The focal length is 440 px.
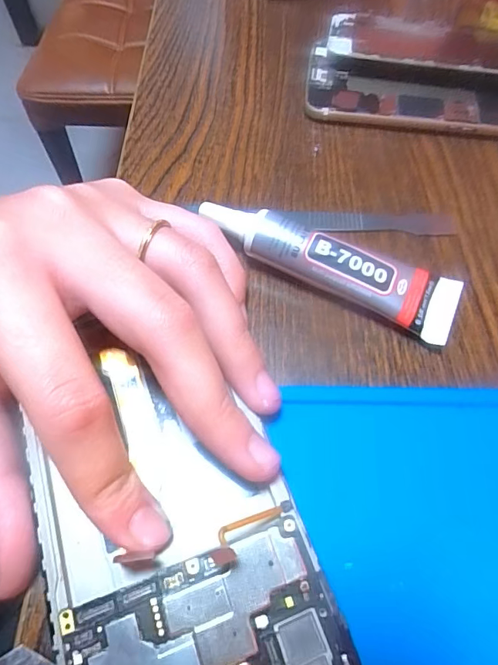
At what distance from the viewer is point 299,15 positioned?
10.89 inches

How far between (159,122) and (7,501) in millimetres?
183

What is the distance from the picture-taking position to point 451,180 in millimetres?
205

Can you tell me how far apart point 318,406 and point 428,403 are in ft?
0.12

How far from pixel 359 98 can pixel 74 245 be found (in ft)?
0.58

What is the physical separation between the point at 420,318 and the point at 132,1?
1019mm

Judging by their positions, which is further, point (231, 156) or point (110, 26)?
point (110, 26)

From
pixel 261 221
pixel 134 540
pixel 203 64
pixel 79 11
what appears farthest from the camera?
pixel 79 11

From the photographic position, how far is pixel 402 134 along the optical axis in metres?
0.22

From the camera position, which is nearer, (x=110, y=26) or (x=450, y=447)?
(x=450, y=447)

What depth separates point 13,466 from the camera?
131 millimetres

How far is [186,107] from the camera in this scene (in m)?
0.23

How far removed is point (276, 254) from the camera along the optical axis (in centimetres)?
16.7

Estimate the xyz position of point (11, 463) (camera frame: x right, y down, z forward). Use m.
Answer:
(-0.071, 0.039, 0.132)

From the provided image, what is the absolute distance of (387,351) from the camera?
0.530 ft

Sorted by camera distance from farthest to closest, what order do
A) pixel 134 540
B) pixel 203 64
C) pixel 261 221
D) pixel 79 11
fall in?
pixel 79 11
pixel 203 64
pixel 261 221
pixel 134 540

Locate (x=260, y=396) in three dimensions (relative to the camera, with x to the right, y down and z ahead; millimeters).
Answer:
(3, 20, 138)

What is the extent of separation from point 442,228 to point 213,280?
11.3 centimetres

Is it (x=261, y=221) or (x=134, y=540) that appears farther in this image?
(x=261, y=221)

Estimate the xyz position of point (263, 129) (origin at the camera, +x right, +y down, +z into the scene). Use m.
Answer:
(0.007, -0.102, 0.221)

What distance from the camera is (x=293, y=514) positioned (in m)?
0.13

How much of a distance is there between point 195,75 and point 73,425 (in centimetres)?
20.9

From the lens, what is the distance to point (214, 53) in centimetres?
25.0
